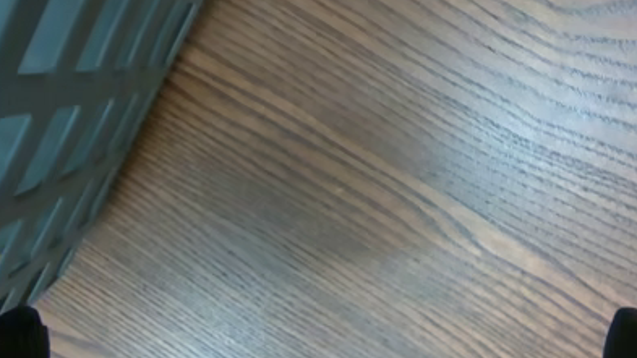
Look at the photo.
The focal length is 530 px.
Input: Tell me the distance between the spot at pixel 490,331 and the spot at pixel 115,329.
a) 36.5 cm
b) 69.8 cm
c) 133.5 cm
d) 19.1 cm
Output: d
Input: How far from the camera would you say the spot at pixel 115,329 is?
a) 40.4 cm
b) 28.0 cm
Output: b
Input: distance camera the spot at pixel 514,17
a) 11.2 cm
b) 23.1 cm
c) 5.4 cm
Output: b
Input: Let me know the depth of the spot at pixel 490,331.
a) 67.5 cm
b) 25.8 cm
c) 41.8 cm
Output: b
